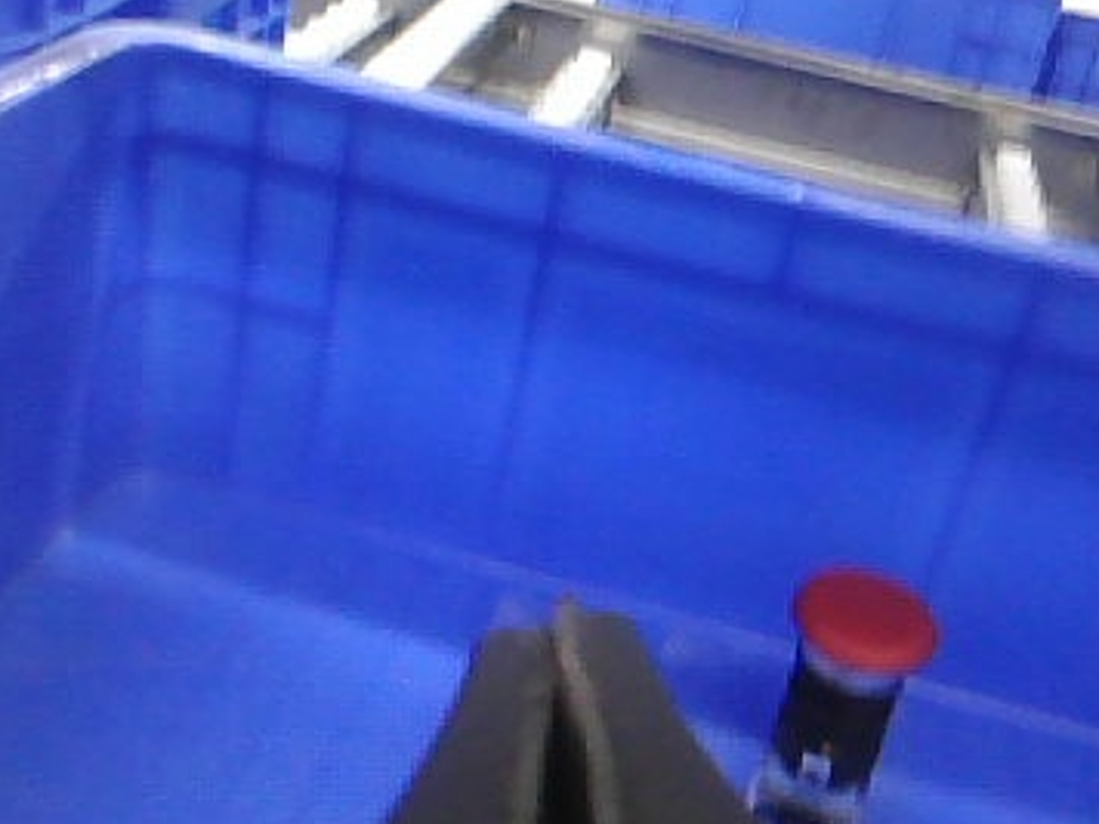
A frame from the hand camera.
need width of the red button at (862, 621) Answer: Approx. 1.5 inches.
